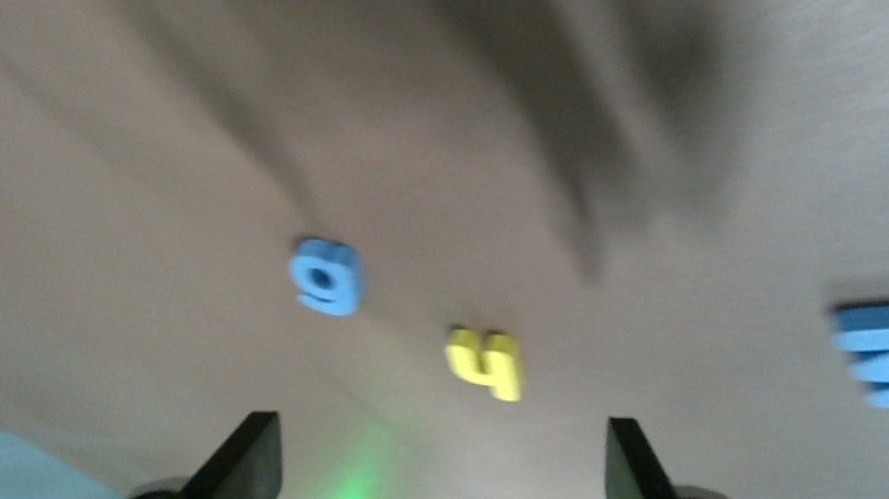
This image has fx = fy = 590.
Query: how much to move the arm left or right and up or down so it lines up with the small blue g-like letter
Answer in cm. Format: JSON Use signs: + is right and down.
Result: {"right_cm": -4.3, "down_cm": -4.4}
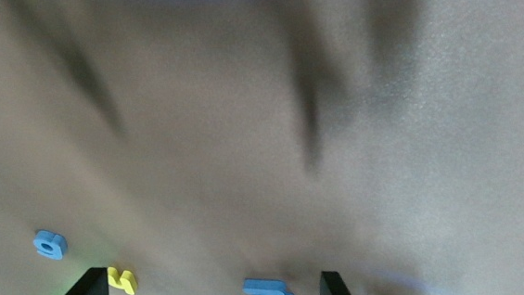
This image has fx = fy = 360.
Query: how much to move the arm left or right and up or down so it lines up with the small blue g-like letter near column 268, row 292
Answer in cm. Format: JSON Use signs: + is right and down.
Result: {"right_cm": 3.3, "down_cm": 5.0}
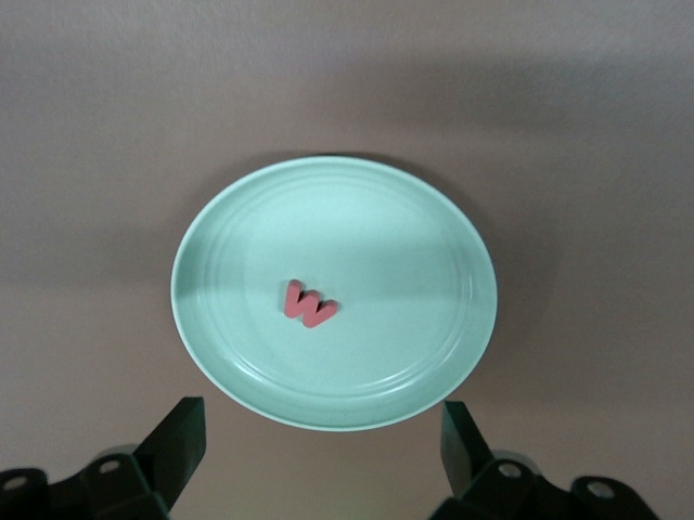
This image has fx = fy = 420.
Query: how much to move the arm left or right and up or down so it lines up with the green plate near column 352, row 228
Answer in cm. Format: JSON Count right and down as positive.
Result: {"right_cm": 1.2, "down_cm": -7.6}
